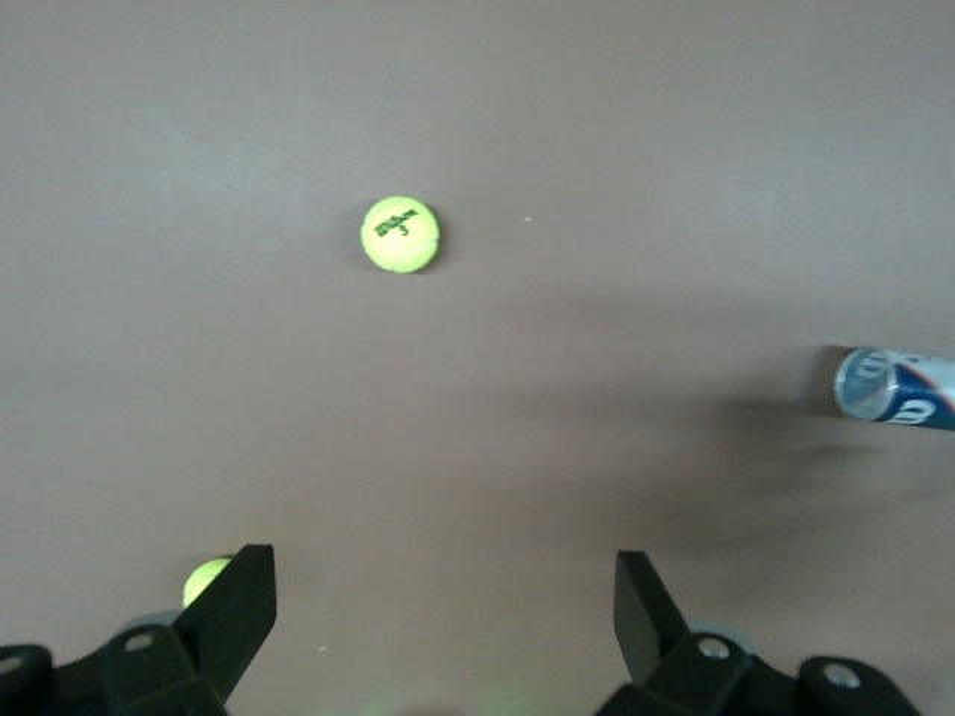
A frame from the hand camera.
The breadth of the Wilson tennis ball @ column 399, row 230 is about 6.9 cm.
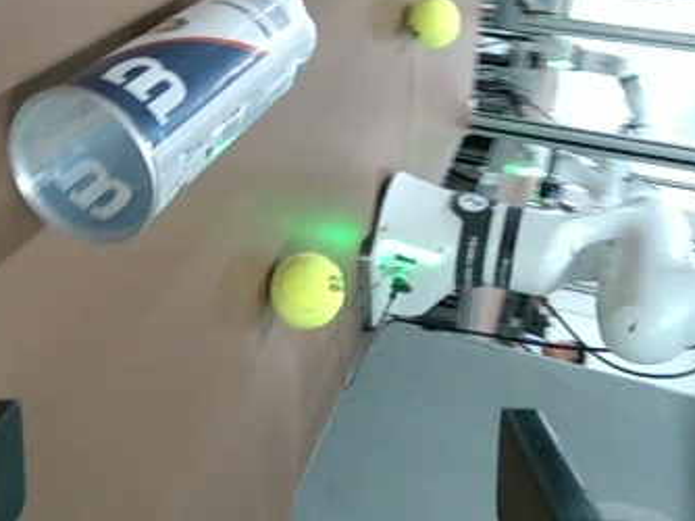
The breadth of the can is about 7.2 cm.
